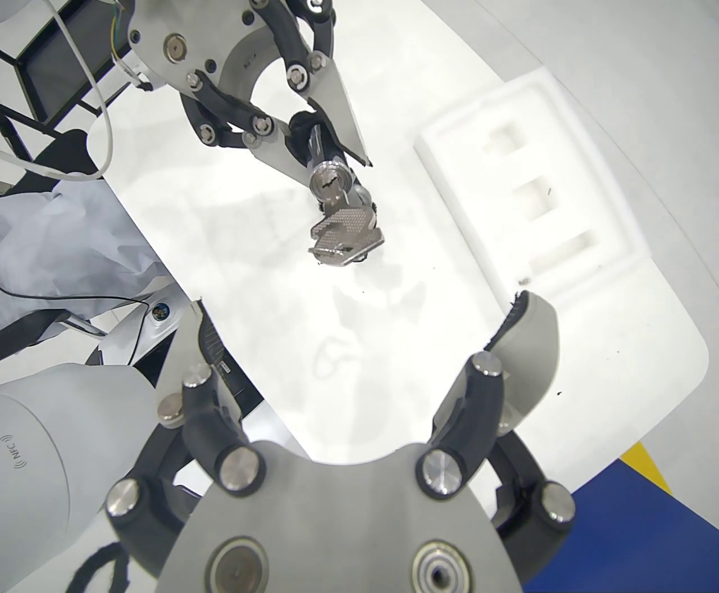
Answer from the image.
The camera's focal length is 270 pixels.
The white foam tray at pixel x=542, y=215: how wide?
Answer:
9 inches.
